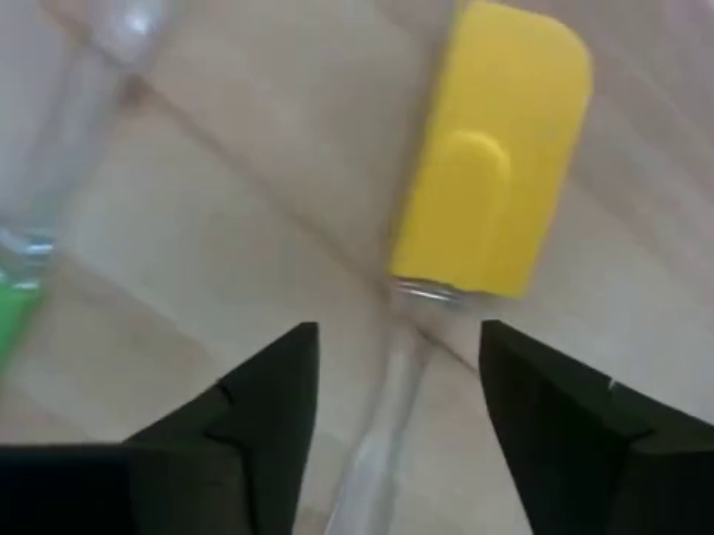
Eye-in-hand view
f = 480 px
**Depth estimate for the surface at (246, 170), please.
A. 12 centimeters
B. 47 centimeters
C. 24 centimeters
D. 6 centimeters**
A

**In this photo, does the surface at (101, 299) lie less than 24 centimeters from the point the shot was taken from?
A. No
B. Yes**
B

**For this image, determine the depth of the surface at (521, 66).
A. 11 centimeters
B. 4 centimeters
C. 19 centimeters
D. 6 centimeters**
A

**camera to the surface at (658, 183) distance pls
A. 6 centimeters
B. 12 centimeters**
B

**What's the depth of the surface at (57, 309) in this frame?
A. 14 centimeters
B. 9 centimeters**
A

